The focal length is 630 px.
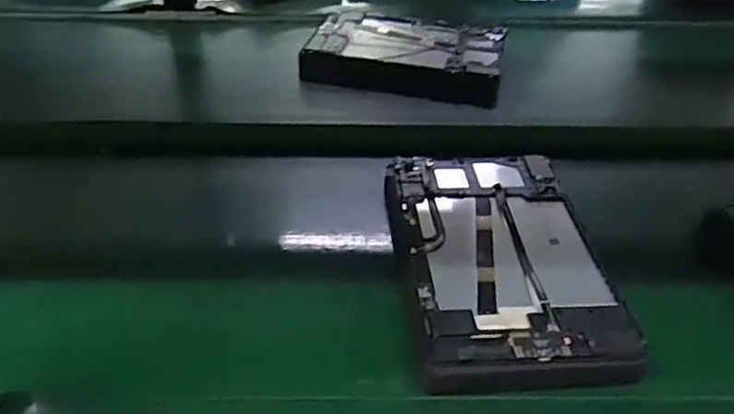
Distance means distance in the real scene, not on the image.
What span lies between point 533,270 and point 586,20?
733 millimetres

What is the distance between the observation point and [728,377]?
0.51 m

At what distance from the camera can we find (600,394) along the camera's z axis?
1.372ft

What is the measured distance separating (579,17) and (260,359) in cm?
87.3

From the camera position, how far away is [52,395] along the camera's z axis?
0.41 metres

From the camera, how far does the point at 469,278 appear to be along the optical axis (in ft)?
1.58

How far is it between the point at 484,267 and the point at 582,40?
748 millimetres

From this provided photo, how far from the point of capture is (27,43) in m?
1.09

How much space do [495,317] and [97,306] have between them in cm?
29.7

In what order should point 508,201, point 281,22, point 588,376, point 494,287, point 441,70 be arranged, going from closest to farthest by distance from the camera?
point 588,376 → point 494,287 → point 508,201 → point 441,70 → point 281,22

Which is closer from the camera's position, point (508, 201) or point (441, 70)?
point (508, 201)

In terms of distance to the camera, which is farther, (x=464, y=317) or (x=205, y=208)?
(x=205, y=208)

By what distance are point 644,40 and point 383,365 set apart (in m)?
0.82

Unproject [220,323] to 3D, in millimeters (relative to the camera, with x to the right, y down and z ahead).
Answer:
(-111, 88, 476)

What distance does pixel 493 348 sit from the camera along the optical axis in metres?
0.43

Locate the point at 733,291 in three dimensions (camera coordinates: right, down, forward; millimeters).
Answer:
(294, 68, 514)

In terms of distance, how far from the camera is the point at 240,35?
3.082ft

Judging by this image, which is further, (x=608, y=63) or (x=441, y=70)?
(x=608, y=63)

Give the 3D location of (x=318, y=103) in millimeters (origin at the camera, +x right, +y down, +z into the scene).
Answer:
(-60, -128, 778)

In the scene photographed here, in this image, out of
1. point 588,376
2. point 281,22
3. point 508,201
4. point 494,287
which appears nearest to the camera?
point 588,376

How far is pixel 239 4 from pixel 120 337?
0.56m

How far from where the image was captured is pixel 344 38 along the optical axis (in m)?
0.79

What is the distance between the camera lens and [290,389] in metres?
0.43
